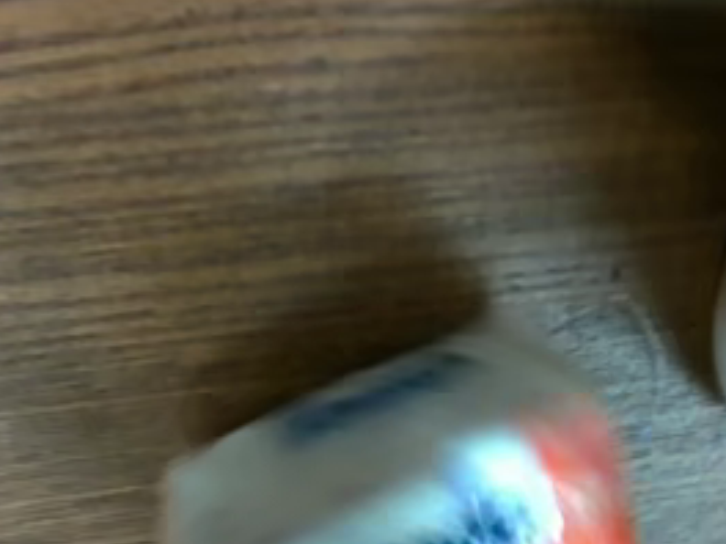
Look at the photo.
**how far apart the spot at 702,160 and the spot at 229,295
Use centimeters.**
6.6 cm

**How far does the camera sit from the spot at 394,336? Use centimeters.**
12.0 cm

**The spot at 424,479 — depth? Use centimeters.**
9.9 cm

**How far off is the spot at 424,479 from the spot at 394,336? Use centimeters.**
2.6 cm

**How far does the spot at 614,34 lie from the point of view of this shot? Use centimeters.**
11.2 cm

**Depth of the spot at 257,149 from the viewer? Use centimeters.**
10.5 cm

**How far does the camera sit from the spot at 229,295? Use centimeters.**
11.1 cm

